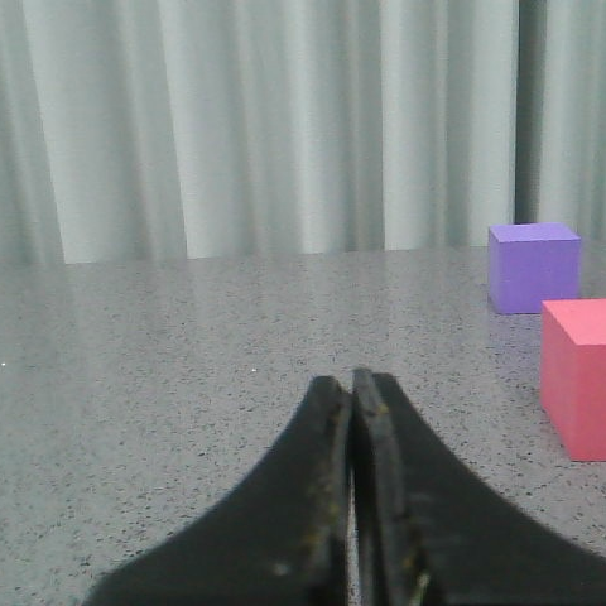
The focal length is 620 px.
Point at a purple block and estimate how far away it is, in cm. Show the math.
Pixel: (534, 258)
Opposite edges: (489, 268), (578, 268)
Size in the image = 578 - 489 = 89 px
Actual size ≈ 6.8 cm
Depth = focal length * actual size / size in the image = 620 * 6.8 / 89 = 47.4 cm
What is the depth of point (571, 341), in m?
0.289
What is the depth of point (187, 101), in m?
0.676
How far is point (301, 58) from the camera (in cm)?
66.1
